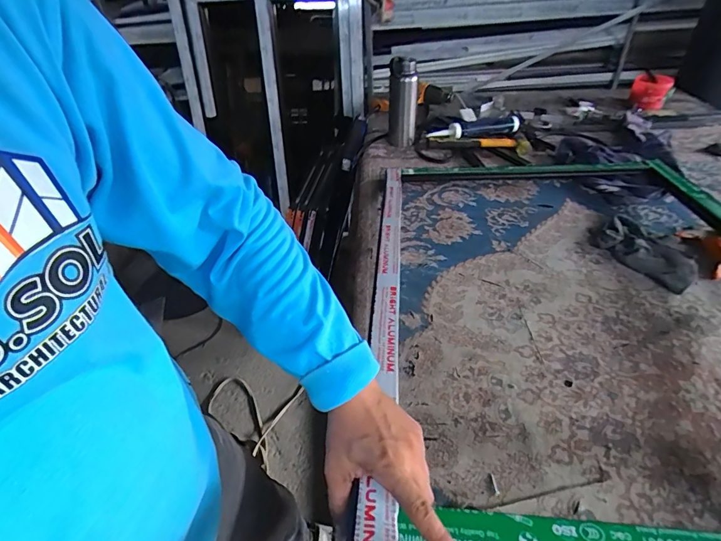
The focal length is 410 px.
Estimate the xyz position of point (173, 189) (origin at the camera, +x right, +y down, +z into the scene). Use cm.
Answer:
(-14.0, -6.1, 30.6)

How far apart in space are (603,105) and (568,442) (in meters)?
1.772

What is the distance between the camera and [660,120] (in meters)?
1.468

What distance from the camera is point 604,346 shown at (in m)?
0.672

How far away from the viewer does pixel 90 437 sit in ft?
0.805

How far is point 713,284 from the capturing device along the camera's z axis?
2.568ft

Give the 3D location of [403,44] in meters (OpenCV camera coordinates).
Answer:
(0.221, -1.162, 2.096)

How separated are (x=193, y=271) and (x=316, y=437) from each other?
1103mm

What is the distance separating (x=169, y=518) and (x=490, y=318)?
1.866ft

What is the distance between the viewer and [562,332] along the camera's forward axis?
0.694 m

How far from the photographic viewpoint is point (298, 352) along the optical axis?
0.383 meters

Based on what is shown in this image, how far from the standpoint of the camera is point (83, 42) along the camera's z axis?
21.8 centimetres

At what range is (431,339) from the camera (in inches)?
27.07

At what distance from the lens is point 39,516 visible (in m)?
0.217

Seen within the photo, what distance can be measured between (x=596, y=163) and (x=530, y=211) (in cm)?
27.9

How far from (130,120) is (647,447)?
0.681 m

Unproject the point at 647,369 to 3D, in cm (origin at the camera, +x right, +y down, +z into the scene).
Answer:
(44.2, 15.3, 62.7)

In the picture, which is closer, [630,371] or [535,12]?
[630,371]

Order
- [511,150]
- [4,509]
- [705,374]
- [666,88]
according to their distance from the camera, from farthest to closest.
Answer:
1. [666,88]
2. [511,150]
3. [705,374]
4. [4,509]

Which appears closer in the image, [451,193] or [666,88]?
[451,193]

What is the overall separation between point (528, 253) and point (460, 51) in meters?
1.520

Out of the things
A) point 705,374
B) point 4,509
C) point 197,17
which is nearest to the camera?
point 4,509
